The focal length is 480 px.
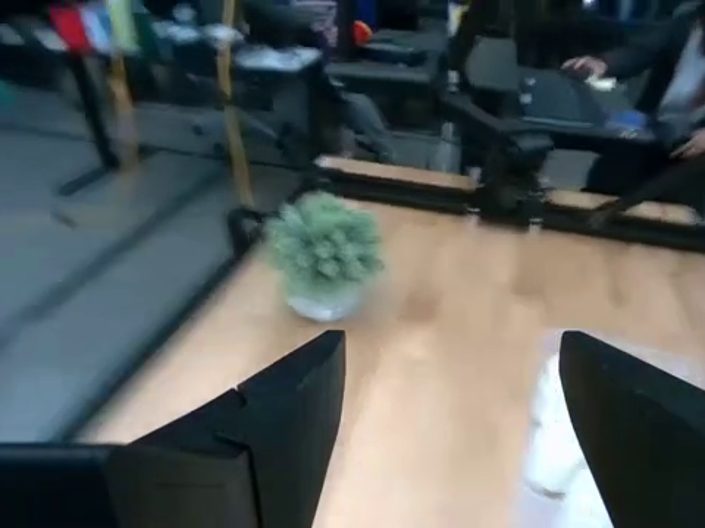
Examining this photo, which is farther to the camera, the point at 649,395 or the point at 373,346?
the point at 373,346

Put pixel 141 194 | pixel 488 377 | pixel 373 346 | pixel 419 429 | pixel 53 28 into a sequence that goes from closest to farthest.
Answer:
pixel 419 429, pixel 488 377, pixel 373 346, pixel 53 28, pixel 141 194

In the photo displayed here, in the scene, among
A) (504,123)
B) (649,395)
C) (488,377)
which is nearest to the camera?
(649,395)

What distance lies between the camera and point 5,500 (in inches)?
1.56

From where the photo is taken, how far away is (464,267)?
0.729m

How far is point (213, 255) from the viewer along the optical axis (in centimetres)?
251.1

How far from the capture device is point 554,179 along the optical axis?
44.01 inches

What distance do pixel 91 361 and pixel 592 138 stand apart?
187.3cm

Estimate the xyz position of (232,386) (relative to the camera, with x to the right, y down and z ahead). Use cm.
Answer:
(-13.2, 13.7, 54.1)

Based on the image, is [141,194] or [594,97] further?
[141,194]

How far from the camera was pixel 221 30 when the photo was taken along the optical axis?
2.571m

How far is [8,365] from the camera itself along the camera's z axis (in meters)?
1.870

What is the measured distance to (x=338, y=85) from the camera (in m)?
1.239

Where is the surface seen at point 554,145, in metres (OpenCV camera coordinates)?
(0.478, -0.280, 1.084)

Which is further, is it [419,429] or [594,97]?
[594,97]

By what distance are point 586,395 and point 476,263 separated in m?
0.668

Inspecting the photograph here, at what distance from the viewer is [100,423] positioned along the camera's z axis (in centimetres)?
49.3

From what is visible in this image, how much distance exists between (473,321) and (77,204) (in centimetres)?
302.0

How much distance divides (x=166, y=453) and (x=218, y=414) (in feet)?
0.078

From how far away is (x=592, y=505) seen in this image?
384 mm

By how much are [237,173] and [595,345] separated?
11.377ft

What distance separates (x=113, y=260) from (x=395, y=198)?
2.029 m

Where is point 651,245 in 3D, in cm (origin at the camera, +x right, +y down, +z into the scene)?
(51.8, -3.2, 77.5)
